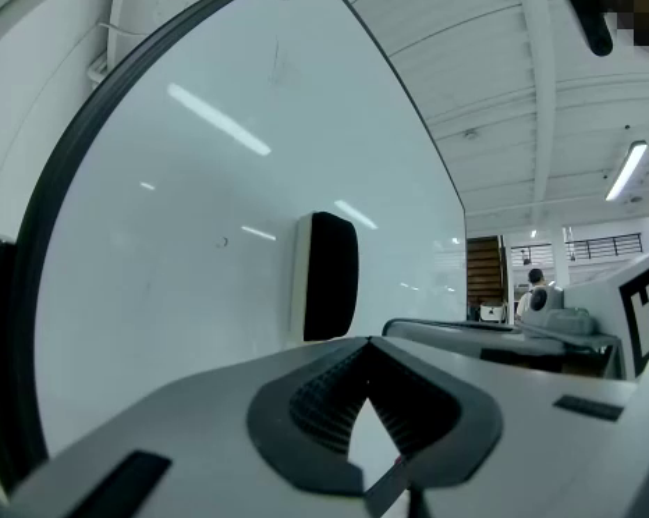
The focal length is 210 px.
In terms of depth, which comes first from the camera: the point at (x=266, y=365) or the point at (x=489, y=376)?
the point at (x=489, y=376)
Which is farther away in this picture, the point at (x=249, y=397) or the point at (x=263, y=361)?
the point at (x=263, y=361)
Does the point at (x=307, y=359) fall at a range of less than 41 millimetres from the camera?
no
